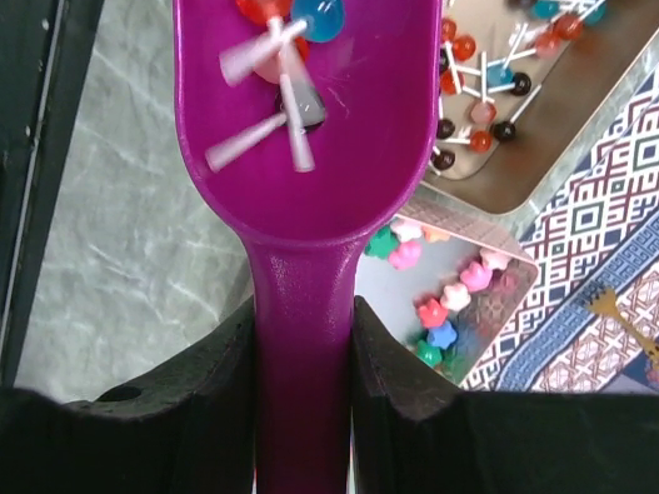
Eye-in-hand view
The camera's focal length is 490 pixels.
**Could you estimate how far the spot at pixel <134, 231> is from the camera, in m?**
Around 0.308 meters.

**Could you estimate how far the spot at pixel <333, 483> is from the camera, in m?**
Around 0.115 meters.

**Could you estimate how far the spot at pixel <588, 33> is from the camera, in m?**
Around 0.286 meters.

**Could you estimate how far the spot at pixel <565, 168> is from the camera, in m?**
Around 0.347 meters.

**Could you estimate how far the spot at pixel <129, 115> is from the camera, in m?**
Around 0.271 meters.

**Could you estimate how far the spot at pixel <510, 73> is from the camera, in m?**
Around 0.292 meters.

